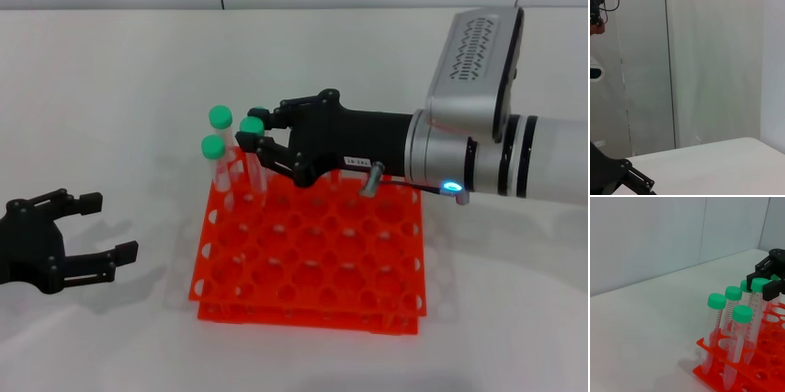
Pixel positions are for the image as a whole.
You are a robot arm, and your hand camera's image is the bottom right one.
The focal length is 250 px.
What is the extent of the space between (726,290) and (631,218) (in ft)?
0.947

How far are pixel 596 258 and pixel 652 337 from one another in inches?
7.57

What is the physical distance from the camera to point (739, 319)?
25.1cm

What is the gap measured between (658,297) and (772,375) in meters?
0.297

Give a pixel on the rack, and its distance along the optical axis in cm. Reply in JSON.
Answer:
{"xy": [700, 343], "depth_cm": 29.7}

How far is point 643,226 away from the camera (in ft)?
1.720

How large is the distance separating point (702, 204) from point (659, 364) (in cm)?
45.0

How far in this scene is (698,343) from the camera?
29.6 cm

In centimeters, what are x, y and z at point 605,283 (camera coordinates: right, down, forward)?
(-16.4, -2.2, 50.8)

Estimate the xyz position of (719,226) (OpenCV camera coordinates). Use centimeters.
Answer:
(9.7, -20.3, 74.0)

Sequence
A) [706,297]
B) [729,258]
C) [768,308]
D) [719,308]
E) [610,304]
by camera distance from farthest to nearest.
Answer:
[729,258] > [706,297] > [610,304] > [768,308] > [719,308]

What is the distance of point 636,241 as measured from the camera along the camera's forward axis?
1.725 ft

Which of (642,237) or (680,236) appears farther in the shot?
(680,236)

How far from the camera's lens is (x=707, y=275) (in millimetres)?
661

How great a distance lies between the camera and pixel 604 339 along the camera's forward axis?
37.6cm

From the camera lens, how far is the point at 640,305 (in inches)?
18.93

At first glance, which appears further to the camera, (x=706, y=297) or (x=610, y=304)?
(x=706, y=297)

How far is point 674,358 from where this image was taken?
353 millimetres
